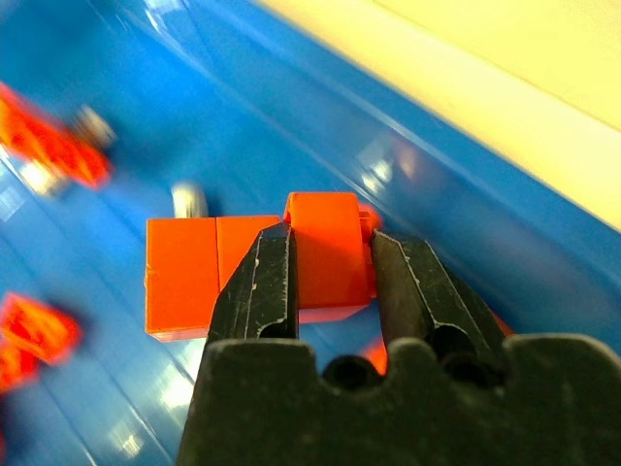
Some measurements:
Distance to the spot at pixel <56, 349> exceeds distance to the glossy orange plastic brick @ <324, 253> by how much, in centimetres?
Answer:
5
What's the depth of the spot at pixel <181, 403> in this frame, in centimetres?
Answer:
15
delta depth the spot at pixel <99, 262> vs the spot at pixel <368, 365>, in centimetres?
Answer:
11
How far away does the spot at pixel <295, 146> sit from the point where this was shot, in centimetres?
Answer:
17
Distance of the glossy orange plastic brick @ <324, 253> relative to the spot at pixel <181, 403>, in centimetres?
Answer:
9
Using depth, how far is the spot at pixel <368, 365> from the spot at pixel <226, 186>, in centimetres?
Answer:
13
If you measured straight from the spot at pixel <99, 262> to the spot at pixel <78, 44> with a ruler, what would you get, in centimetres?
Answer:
13
